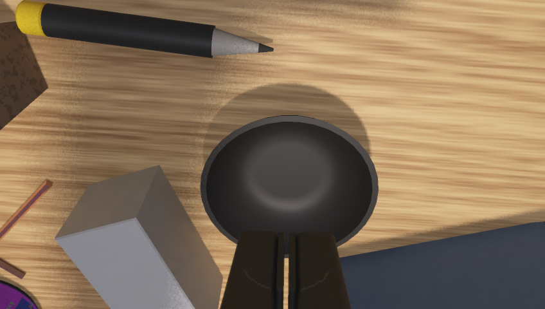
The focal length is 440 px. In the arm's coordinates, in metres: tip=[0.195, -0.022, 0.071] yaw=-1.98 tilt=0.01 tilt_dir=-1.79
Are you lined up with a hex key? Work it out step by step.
Hex key: at (17, 219)
Going straight down, the gripper lands at: (287, 59)
Offset right in the picture ≈ -0.162 m
Offset up in the picture ≈ -0.099 m
Picture right, in the arm's axes = (cos(yaw), sin(yaw)) = (cos(-1.98), sin(-1.98)) = (-0.398, -0.917)
Picture up, in the arm's axes = (-sin(yaw), cos(yaw)) = (0.917, -0.398)
Move = offset right × picture right + offset up × picture up = -0.162 × (-0.398, -0.917) + (-0.099) × (0.917, -0.398) = (-0.026, 0.188) m
New position = tip + move = (0.195, -0.022) + (-0.026, 0.188) = (0.169, 0.166) m
Length of the move = √((-0.026)² + 0.188²) = 0.190 m
Lined up (within 0.02 m)? 0.190 ≥ 0.02, so no
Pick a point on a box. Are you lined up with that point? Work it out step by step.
Box: at (140, 245)
Going straight down, the gripper lands at: (287, 59)
Offset right in the picture ≈ -0.071 m
Offset up in the picture ≈ -0.078 m
Picture right, in the arm's axes = (cos(yaw), sin(yaw)) = (cos(-1.98), sin(-1.98)) = (-0.398, -0.917)
Picture up, in the arm's axes = (-sin(yaw), cos(yaw)) = (0.917, -0.398)
Move = offset right × picture right + offset up × picture up = -0.071 × (-0.398, -0.917) + (-0.078) × (0.917, -0.398) = (-0.043, 0.096) m
New position = tip + move = (0.195, -0.022) + (-0.043, 0.096) = (0.152, 0.074) m
Length of the move = √((-0.043)² + 0.096²) = 0.105 m
Lined up (within 0.02 m)? 0.105 ≥ 0.02, so no
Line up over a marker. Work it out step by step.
Marker: at (130, 30)
Going straight down, the gripper lands at: (287, 59)
Offset right in the picture ≈ -0.068 m
Offset up in the picture ≈ 0.018 m
Picture right, in the arm's axes = (cos(yaw), sin(yaw)) = (cos(-1.98), sin(-1.98)) = (-0.398, -0.917)
Picture up, in the arm's axes = (-sin(yaw), cos(yaw)) = (0.917, -0.398)
Move = offset right × picture right + offset up × picture up = -0.068 × (-0.398, -0.917) + 0.018 × (0.917, -0.398) = (0.044, 0.055) m
New position = tip + move = (0.195, -0.022) + (0.044, 0.055) = (0.239, 0.033) m
Length of the move = √(0.044² + 0.055²) = 0.070 m
Already lined up (within 0.02 m)? 0.070 ≥ 0.02, so no
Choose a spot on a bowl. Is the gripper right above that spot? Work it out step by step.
Bowl: at (289, 180)
Going straight down, the gripper lands at: (287, 59)
Offset right in the picture ≈ 0.002 m
Offset up in the picture ≈ -0.068 m
Picture right, in the arm's axes = (cos(yaw), sin(yaw)) = (cos(-1.98), sin(-1.98)) = (-0.398, -0.917)
Picture up, in the arm's axes = (-sin(yaw), cos(yaw)) = (0.917, -0.398)
Move = offset right × picture right + offset up × picture up = 0.002 × (-0.398, -0.917) + (-0.068) × (0.917, -0.398) = (-0.063, 0.025) m
New position = tip + move = (0.195, -0.022) + (-0.063, 0.025) = (0.132, 0.003) m
Length of the move = √((-0.063)² + 0.025²) = 0.068 m
Lined up (within 0.02 m)? 0.068 ≥ 0.02, so no
